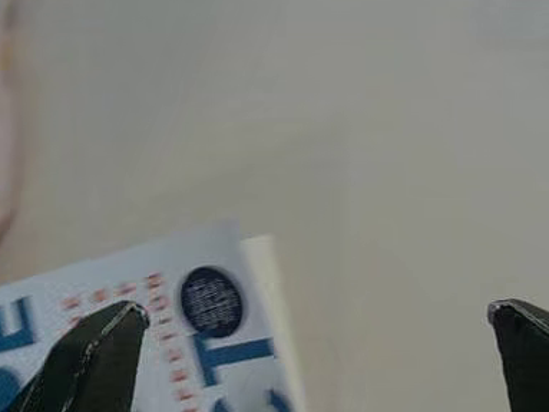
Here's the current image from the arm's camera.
Question: For this photo, is the spot at pixel (x=242, y=408) or the spot at pixel (x=379, y=226) closer to the camera?
Answer: The spot at pixel (x=242, y=408).

Question: Tell me the distance from the camera to the spot at pixel (x=360, y=230).
Answer: About 32.7 centimetres.

Question: the depth at the spot at pixel (x=245, y=171)?
Answer: About 35.9 centimetres.

